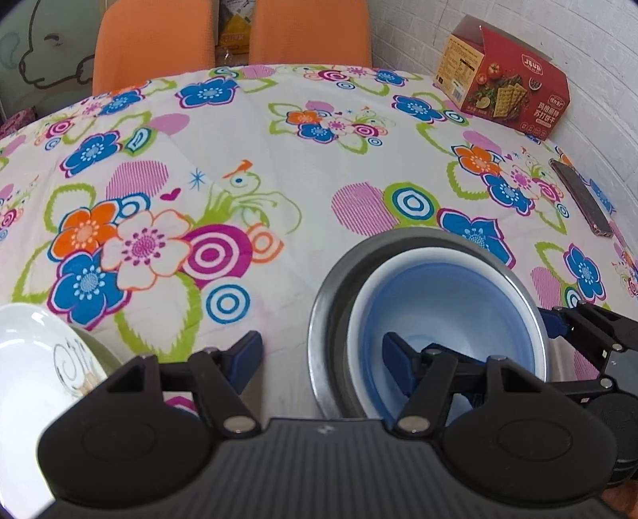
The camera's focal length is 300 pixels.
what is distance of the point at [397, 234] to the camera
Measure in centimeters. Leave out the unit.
15.4
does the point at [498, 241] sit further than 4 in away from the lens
Yes
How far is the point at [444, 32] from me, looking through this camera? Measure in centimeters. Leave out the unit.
60.4
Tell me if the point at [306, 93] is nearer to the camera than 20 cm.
No
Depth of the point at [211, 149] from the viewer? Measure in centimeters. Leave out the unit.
24.9
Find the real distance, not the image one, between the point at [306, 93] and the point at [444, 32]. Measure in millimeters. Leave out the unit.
624
